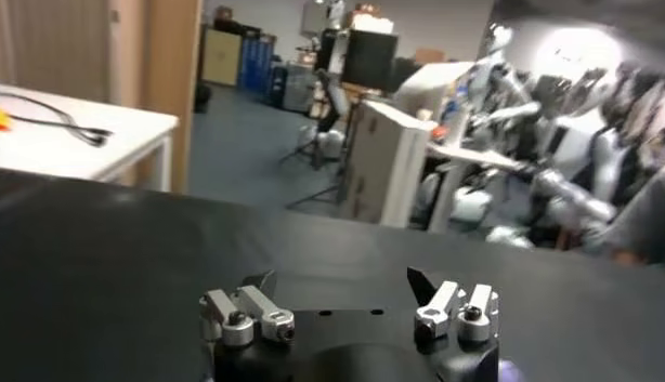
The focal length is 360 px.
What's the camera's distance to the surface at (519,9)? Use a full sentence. The surface at (519,9) lies at roughly 628.5 centimetres from the camera.
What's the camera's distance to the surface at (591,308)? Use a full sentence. The surface at (591,308) lies at roughly 53.1 centimetres from the camera.
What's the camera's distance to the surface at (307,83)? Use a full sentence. The surface at (307,83) lies at roughly 613.5 centimetres from the camera.
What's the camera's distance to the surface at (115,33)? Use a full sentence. The surface at (115,33) lies at roughly 158.1 centimetres from the camera.
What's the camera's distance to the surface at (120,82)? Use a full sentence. The surface at (120,82) lies at roughly 172.8 centimetres from the camera.
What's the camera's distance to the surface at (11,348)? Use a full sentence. The surface at (11,348) lies at roughly 28.5 centimetres from the camera.
